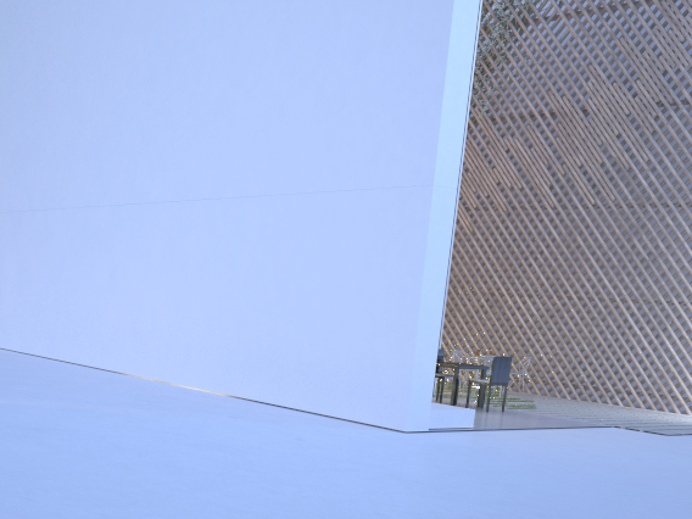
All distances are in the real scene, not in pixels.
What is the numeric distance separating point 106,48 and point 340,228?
358cm

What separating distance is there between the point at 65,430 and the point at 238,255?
2791mm

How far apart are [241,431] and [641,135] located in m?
5.55

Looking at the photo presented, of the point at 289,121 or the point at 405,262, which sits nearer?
the point at 405,262

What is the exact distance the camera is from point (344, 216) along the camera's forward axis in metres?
7.00

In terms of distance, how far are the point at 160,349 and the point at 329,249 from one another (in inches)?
90.7

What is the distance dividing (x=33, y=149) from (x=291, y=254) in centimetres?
443

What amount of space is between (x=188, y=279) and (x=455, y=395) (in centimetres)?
229

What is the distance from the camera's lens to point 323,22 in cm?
732

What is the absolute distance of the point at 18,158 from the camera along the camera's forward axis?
36.3ft

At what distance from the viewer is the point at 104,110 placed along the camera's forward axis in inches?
379

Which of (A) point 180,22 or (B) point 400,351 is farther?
(A) point 180,22

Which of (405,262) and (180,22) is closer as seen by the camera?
(405,262)

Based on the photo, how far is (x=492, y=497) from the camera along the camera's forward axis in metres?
4.28

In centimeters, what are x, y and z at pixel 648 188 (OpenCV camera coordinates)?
(260, -52, 985)

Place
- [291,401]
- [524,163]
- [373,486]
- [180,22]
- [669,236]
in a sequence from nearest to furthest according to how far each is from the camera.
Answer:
[373,486] < [291,401] < [180,22] < [669,236] < [524,163]

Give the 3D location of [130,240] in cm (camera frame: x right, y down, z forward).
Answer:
(-183, -17, 919)

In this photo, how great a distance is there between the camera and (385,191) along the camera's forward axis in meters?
6.72

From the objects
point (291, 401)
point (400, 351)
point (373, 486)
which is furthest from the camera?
point (291, 401)

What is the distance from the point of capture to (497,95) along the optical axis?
1117 cm

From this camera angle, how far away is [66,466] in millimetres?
4256

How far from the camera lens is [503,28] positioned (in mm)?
11135

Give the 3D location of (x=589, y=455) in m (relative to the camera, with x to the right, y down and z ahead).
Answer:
(1.42, 1.07, 5.96)
